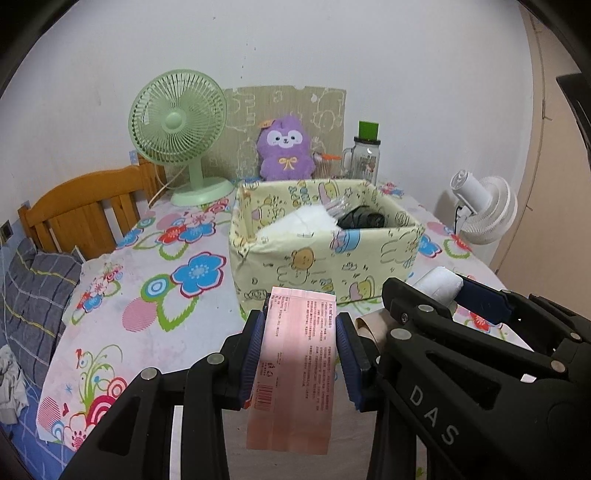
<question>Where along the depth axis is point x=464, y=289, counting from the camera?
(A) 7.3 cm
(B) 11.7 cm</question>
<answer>(B)</answer>
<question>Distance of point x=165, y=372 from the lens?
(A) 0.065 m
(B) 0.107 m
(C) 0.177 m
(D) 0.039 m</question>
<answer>(C)</answer>
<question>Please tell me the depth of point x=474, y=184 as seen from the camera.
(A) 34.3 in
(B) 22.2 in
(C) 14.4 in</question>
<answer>(B)</answer>
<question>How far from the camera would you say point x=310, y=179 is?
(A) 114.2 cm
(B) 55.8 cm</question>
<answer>(B)</answer>
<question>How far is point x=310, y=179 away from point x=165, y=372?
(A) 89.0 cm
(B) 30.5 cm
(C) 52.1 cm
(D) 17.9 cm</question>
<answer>(C)</answer>
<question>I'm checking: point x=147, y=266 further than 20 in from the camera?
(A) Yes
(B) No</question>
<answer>(B)</answer>
